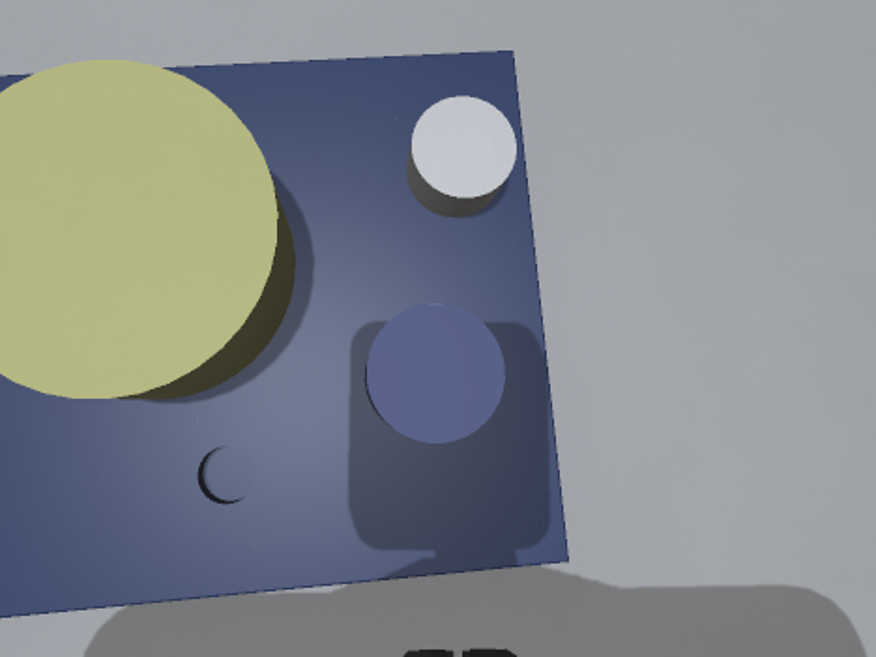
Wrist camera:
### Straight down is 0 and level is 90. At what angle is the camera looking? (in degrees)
9 degrees.

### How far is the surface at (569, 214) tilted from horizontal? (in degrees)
0 degrees.

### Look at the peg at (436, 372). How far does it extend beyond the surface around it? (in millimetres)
23 mm.

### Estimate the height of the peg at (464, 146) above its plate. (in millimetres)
15 mm.

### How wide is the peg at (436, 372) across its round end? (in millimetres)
23 mm.

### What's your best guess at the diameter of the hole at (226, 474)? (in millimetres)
11 mm.

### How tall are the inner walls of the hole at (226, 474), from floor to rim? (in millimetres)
5 mm.

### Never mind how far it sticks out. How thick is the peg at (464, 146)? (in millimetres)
20 mm.

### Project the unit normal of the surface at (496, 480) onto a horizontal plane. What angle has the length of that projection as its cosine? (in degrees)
90 degrees.

